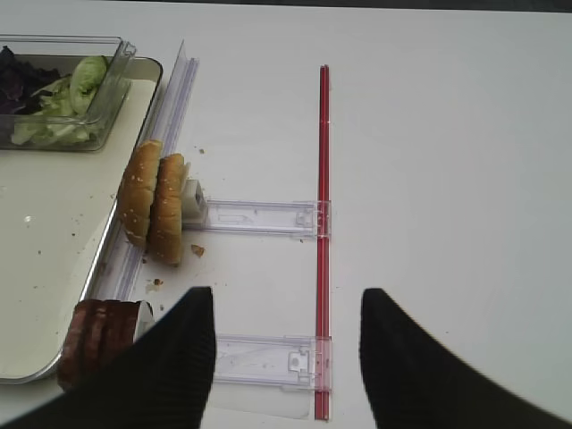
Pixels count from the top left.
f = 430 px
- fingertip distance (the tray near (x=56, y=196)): 375 millimetres
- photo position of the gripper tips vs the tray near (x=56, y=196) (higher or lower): lower
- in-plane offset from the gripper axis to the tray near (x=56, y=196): left 219 millimetres, then down 76 millimetres
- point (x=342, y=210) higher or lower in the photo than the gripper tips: higher
